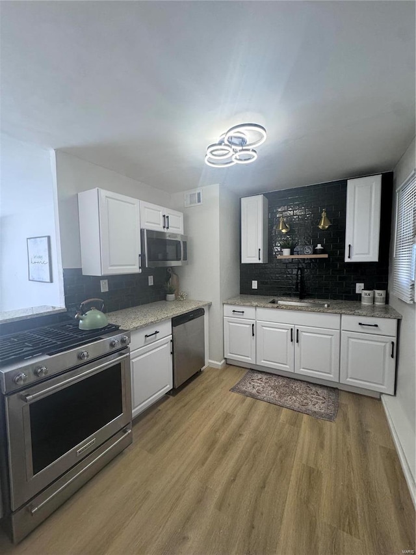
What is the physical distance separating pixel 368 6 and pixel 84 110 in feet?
5.08

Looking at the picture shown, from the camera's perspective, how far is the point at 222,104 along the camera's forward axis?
142cm

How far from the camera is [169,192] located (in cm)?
320

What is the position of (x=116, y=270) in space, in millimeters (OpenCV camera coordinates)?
(-881, -63, 2176)

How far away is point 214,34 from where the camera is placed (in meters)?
0.99

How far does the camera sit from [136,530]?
1.23 metres

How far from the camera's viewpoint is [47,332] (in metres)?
1.68

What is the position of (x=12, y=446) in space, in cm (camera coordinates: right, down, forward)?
(-99, 85, 114)

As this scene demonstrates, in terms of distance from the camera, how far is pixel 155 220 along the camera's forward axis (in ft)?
8.52

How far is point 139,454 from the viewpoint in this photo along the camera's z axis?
67.7 inches

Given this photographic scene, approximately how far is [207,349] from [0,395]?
7.37 ft

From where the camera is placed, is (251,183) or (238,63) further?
(251,183)

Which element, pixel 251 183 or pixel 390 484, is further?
pixel 251 183

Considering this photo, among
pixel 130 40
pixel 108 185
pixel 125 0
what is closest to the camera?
pixel 125 0

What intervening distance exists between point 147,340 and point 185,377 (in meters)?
0.83

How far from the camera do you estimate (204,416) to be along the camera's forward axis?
2141 mm

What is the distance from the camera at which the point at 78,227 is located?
216 centimetres

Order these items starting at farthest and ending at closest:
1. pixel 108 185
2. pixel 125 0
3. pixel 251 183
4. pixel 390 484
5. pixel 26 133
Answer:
pixel 251 183
pixel 108 185
pixel 26 133
pixel 390 484
pixel 125 0

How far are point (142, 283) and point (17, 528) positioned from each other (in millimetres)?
2085

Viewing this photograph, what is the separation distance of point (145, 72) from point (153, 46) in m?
0.16

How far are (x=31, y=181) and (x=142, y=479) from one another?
10.9ft

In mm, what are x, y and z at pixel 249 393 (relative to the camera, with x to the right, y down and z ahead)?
(458, 1271, 2463)

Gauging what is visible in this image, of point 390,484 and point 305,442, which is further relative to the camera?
point 305,442
